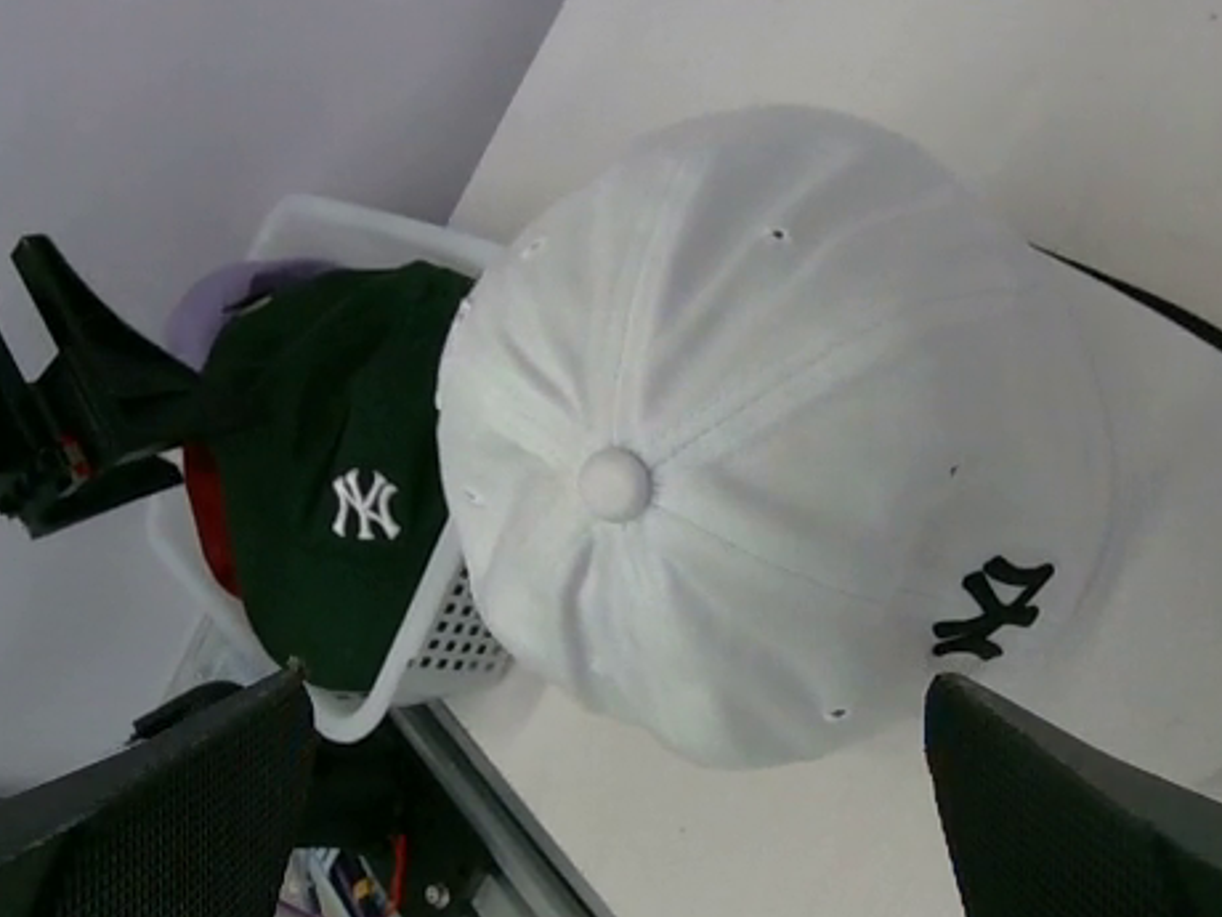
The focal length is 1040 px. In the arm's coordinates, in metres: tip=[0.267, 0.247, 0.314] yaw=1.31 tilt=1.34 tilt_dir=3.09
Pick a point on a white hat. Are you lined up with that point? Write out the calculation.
White hat: pixel (798, 445)
Where the gripper would land if lowered straight down: (1164, 831)
Offset right in the picture ≈ -0.005 m
Offset up in the picture ≈ 0.064 m
Picture right, in the arm's axes = (cos(yaw), sin(yaw)) = (cos(1.31), sin(1.31)) = (0.258, 0.966)
Picture up, in the arm's axes = (-sin(yaw), cos(yaw)) = (-0.966, 0.258)
Move = offset right × picture right + offset up × picture up = -0.005 × (0.258, 0.966) + 0.064 × (-0.966, 0.258) = (-0.063, 0.012) m
New position = tip + move = (0.267, 0.247) + (-0.063, 0.012) = (0.204, 0.259) m
Distance to move = √((-0.063)² + 0.012²) = 0.064 m
Lined up (within 0.02 m)? 0.064 ≥ 0.02, so no
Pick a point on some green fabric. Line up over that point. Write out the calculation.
Green fabric: pixel (333, 360)
Where the gripper would land if lowered straight down: (1164, 831)
Offset right in the picture ≈ -0.304 m
Offset up in the picture ≈ 0.240 m
Picture right, in the arm's axes = (cos(yaw), sin(yaw)) = (cos(1.31), sin(1.31)) = (0.258, 0.966)
Picture up, in the arm's axes = (-sin(yaw), cos(yaw)) = (-0.966, 0.258)
Move = offset right × picture right + offset up × picture up = -0.304 × (0.258, 0.966) + 0.240 × (-0.966, 0.258) = (-0.310, -0.232) m
New position = tip + move = (0.267, 0.247) + (-0.310, -0.232) = (-0.043, 0.015) m
Distance to move = √((-0.310)² + (-0.232)²) = 0.387 m
Lined up to begin with (within 0.02 m)? 0.387 ≥ 0.02, so no
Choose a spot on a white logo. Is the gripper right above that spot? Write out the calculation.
White logo: pixel (367, 506)
Where the gripper would land if lowered straight down: (1164, 831)
Offset right in the picture ≈ -0.306 m
Offset up in the picture ≈ 0.170 m
Picture right, in the arm's axes = (cos(yaw), sin(yaw)) = (cos(1.31), sin(1.31)) = (0.258, 0.966)
Picture up, in the arm's axes = (-sin(yaw), cos(yaw)) = (-0.966, 0.258)
Move = offset right × picture right + offset up × picture up = -0.306 × (0.258, 0.966) + 0.170 × (-0.966, 0.258) = (-0.243, -0.252) m
New position = tip + move = (0.267, 0.247) + (-0.243, -0.252) = (0.024, -0.005) m
Distance to move = √((-0.243)² + (-0.252)²) = 0.350 m
Lined up (within 0.02 m)? 0.350 ≥ 0.02, so no
